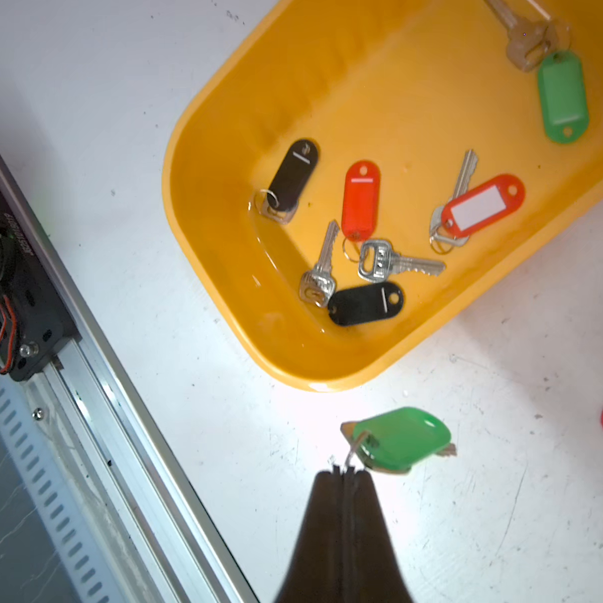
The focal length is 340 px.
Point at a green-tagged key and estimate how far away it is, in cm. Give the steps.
Pixel: (560, 70)
Opposite edges: (556, 52), (569, 142)
Size in the image = sqrt((569 - 556)^2 + (142 - 52)^2) = 91 px
Physical size: about 5.0 cm
Distance = focal length * physical size / size in the image = 340 * 5.0 / 91 = 18.7 cm
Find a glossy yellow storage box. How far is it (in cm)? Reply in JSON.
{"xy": [392, 80], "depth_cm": 22.0}
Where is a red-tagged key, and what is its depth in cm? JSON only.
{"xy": [490, 202], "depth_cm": 19.8}
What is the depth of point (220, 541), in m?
0.244
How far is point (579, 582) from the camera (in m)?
0.189
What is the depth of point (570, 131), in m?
0.189
